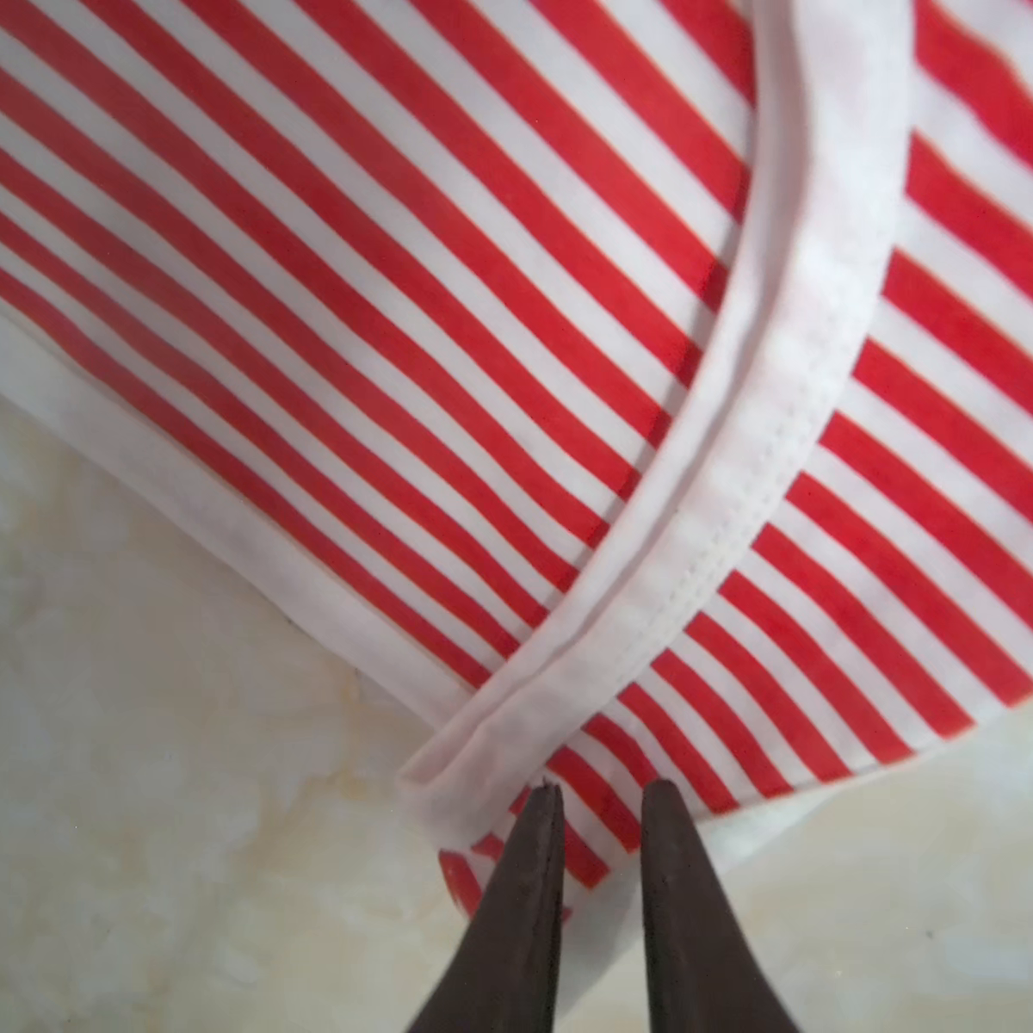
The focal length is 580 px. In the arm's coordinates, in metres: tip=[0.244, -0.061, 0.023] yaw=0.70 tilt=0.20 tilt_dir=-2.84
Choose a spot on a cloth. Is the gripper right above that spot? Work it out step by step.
Cloth: pixel (721, 378)
Spot straight below the gripper: (598, 781)
Gap right in the picture ~ 0.016 m
Gap up in the picture ~ 0.067 m
Picture right, in the arm's axes = (cos(yaw), sin(yaw)) = (cos(0.70), sin(0.70)) = (0.765, 0.644)
Picture up, in the arm's axes = (-sin(yaw), cos(yaw)) = (-0.644, 0.765)
Move = gap right * picture right + gap up * picture up = 0.016 * (0.765, 0.644) + 0.067 * (-0.644, 0.765) = (-0.031, 0.062) m
Goal = tip + move = (0.244, -0.061) + (-0.031, 0.062) = (0.213, 0.001) m
Length of the move = sqrt((-0.031)**2 + 0.062**2) = 0.069 m
Lined up (within 0.02 m)? 0.069 >= 0.02, so no
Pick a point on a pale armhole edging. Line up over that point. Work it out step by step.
Pale armhole edging: pixel (831, 48)
Spot straight below the gripper: (598, 781)
Gap right in the picture ~ 0.025 m
Gap up in the picture ~ 0.101 m
Picture right, in the arm's axes = (cos(yaw), sin(yaw)) = (cos(0.70), sin(0.70)) = (0.765, 0.644)
Picture up, in the arm's axes = (-sin(yaw), cos(yaw)) = (-0.644, 0.765)
Move = gap right * picture right + gap up * picture up = 0.025 * (0.765, 0.644) + 0.101 * (-0.644, 0.765) = (-0.046, 0.093) m
Goal = tip + move = (0.244, -0.061) + (-0.046, 0.093) = (0.198, 0.032) m
Length of the move = sqrt((-0.046)**2 + 0.093**2) = 0.104 m
Lined up before the move (within 0.02 m)? 0.104 >= 0.02, so no
